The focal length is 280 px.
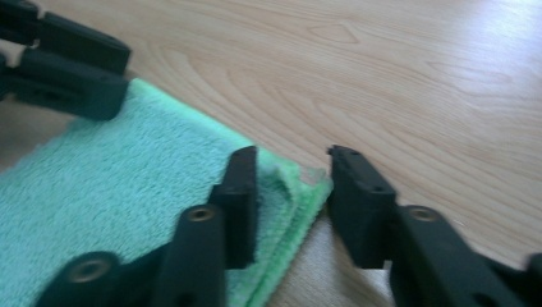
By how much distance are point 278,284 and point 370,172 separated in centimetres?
4.9

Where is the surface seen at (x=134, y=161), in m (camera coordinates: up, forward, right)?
(-0.003, 0.109, -0.053)

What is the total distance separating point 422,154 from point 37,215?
0.150 m

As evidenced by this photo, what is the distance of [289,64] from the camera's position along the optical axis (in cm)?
15.2

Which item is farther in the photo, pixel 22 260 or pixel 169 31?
pixel 169 31

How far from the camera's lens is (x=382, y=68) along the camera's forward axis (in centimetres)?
14.3

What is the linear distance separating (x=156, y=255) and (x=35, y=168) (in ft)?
0.290

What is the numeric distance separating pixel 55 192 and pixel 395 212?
0.385 ft

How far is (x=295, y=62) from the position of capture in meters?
0.153

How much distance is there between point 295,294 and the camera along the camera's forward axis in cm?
9.5

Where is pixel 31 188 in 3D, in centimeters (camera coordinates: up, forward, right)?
(-1.3, 10.6, -9.2)

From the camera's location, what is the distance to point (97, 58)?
14.7 cm

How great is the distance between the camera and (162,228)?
93mm

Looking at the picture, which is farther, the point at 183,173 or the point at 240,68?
the point at 240,68

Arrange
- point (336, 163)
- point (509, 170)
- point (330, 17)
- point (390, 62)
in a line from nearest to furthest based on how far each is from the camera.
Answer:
point (336, 163)
point (509, 170)
point (390, 62)
point (330, 17)

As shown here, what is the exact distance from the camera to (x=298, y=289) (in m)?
0.095

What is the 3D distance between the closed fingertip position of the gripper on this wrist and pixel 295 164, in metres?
0.009

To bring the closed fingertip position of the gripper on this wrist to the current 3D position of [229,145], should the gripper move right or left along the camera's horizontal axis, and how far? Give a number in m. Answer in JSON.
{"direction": "left", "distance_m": 0.025}

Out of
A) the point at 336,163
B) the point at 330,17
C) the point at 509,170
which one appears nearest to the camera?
the point at 336,163

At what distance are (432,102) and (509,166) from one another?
0.040 metres

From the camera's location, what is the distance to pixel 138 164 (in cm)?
10.8

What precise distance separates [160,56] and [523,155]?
0.189m

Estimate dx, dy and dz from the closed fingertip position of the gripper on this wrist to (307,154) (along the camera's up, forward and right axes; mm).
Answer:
(8, 10, 8)

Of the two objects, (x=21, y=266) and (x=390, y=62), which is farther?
(x=390, y=62)

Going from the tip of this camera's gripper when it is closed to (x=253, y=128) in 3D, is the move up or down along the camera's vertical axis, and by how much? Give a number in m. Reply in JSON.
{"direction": "up", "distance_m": 0.020}

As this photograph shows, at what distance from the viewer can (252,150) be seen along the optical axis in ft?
0.309

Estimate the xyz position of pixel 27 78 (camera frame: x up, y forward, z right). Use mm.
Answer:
(30, 111, -98)
